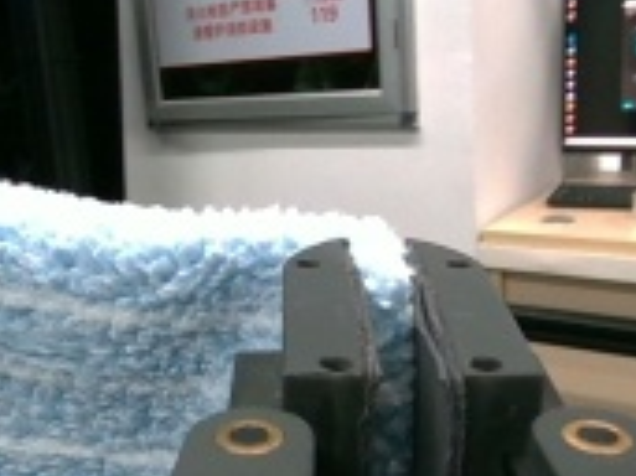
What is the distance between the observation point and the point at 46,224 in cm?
13.2

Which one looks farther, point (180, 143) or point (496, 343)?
point (180, 143)

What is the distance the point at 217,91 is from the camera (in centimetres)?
160.0

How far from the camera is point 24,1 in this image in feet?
4.628

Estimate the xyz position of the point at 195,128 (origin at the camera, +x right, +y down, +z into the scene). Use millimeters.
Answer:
(-253, -224, 1663)

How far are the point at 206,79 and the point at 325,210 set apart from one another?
1.182 ft

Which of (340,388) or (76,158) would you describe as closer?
(340,388)

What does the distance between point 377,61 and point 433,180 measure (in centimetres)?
22.5

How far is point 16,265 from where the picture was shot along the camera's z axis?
5.04 inches

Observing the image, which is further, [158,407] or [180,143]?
[180,143]

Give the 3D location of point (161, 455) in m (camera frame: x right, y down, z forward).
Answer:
(-0.025, 0.035, 0.129)

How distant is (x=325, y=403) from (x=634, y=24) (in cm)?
166.4

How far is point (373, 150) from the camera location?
1.448m

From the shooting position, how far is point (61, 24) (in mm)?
1434

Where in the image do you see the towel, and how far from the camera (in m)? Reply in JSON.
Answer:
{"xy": [1, 425], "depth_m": 0.131}

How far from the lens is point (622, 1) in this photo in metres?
1.567

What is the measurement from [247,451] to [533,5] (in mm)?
1573

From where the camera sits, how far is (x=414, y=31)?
135.8 cm
